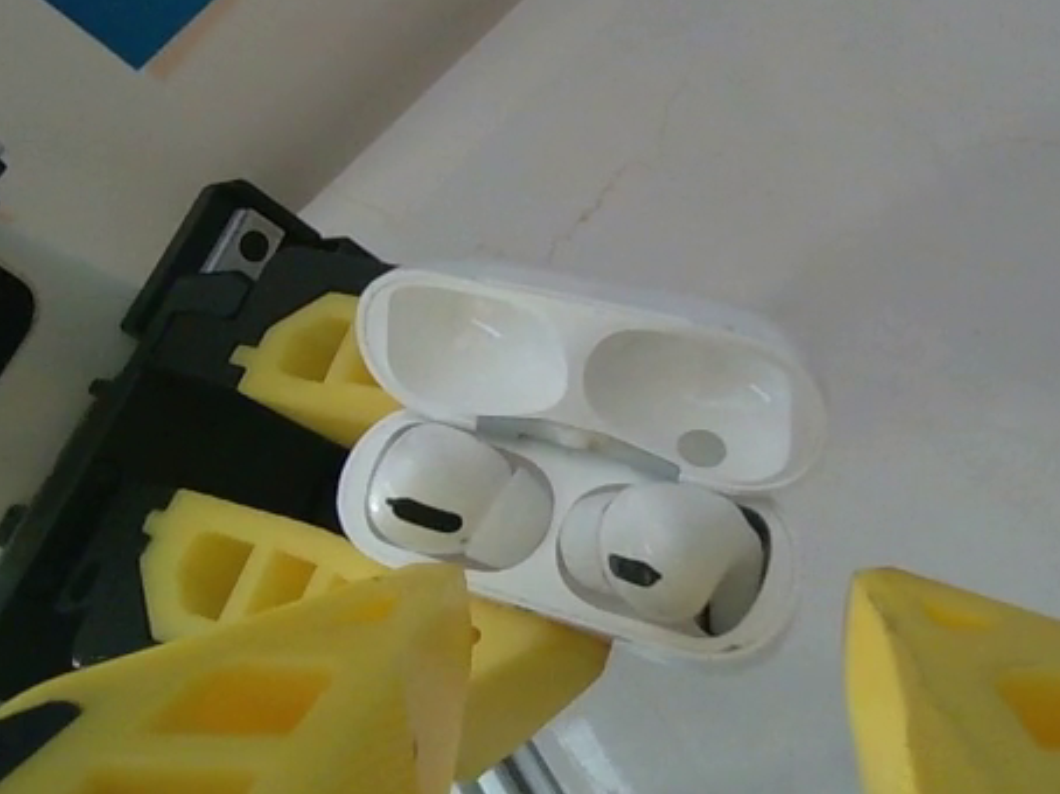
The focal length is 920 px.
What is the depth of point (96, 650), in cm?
12.3
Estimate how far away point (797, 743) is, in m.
0.377
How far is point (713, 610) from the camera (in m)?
0.104
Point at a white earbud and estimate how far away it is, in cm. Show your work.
Position in the image: (449, 496)
Opposite edges: (376, 472), (548, 524)
Span in the image = sqrt((548 - 376)^2 + (524 - 472)^2) = 180 px
Real span: about 2.2 cm
Depth = focal length * real span / span in the image = 920 * 2.2 / 180 = 11.2 cm
